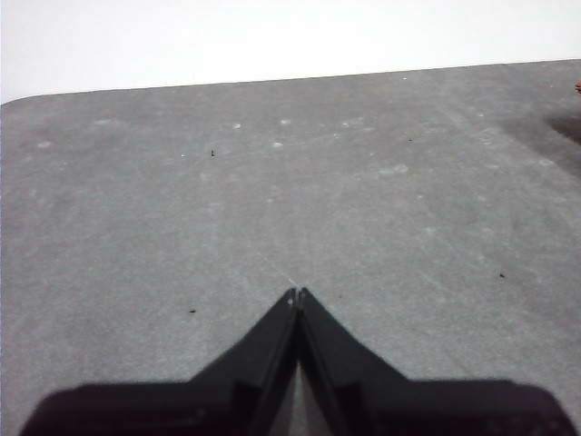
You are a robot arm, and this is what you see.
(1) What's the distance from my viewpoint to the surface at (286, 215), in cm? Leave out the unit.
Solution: 36.5
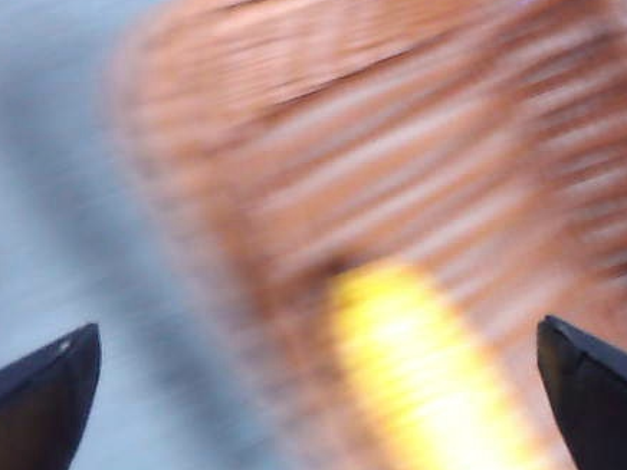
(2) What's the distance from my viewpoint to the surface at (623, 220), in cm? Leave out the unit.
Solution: 30.6
